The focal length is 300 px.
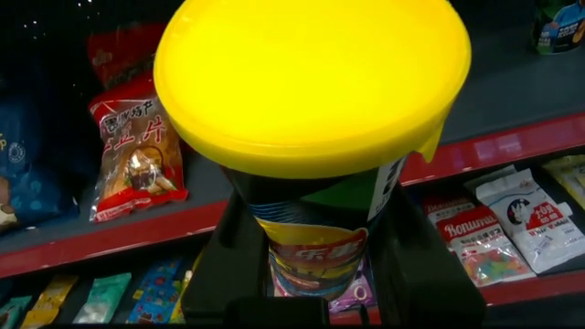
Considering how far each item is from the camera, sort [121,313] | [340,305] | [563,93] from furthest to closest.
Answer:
[121,313], [340,305], [563,93]

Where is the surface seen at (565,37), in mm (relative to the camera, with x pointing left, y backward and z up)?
(-418, -457, 207)

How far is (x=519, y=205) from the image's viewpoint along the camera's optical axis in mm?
681

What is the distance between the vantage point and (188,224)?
453 millimetres

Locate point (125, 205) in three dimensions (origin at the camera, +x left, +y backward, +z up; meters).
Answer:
(0.276, -0.486, -0.056)

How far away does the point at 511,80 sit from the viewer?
0.445 metres

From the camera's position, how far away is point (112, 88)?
557 mm

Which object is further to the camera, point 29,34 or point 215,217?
point 29,34

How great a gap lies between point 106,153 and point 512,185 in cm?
88.9

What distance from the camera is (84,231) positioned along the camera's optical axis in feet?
1.603

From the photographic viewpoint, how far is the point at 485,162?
37.6cm

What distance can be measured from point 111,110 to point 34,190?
0.189 m

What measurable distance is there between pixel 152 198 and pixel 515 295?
2.427 feet

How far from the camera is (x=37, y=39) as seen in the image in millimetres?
603

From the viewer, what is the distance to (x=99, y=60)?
59.2cm

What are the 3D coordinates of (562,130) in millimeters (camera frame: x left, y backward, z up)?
(-326, -358, 50)

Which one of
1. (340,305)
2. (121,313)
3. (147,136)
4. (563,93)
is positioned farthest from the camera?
(121,313)

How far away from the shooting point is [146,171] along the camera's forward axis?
1.568 feet

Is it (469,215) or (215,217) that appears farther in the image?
(469,215)

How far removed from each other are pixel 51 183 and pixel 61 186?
0.018m

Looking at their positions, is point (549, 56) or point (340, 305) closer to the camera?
point (549, 56)

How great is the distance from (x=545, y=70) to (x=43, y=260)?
85.7cm

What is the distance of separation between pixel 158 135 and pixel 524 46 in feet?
2.118
